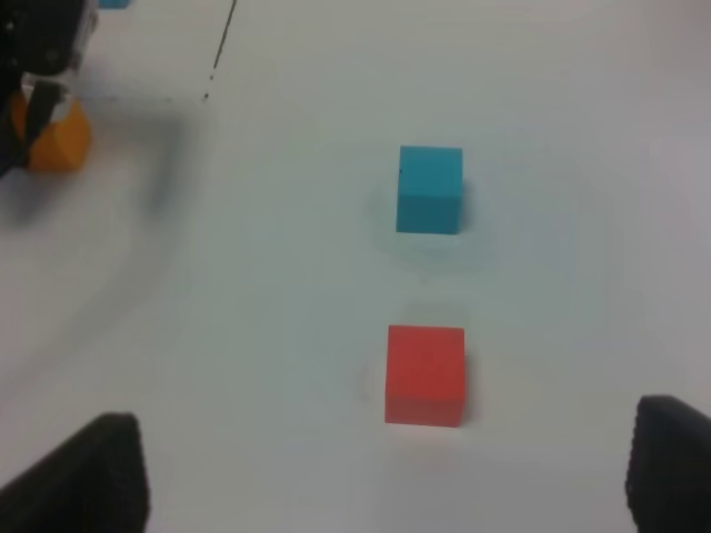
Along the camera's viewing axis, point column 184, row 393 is 37.5 centimeters out.
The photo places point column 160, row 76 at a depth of 53.2 centimeters.
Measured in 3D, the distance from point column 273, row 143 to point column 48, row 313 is 18.9 centimeters.
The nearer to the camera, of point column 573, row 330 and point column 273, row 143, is point column 573, row 330.
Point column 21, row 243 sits 43.6 centimeters from the camera.
